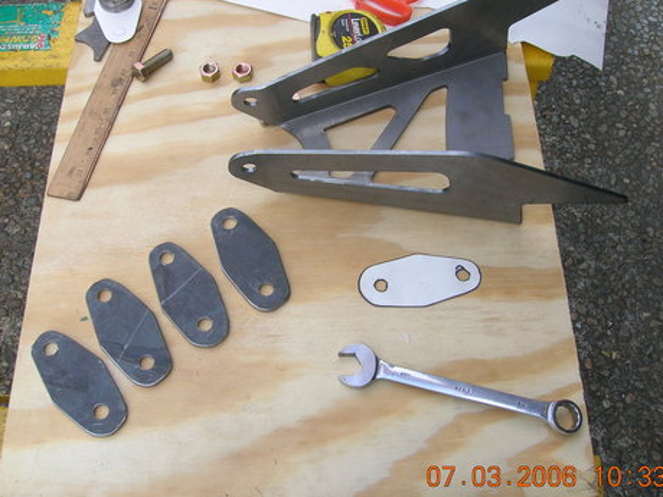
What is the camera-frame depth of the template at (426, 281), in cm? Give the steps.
Opposite edges: (357, 281), (481, 281)
Actual span across the line of sight ≈ 11.1 cm
Span in the image = 481 - 357 = 124 px
Focal length ≈ 800 px
Distance = focal length * actual span / span in the image = 800 * 11.1 / 124 = 71.6 cm
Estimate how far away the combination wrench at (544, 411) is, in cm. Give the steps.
Opposite edges: (341, 356), (581, 410)
Actual span across the line of sight ≈ 20.4 cm
Span in the image = sqrt((581 - 341)^2 + (410 - 356)^2) = 246 px
Distance = focal length * actual span / span in the image = 800 * 20.4 / 246 = 66.3 cm
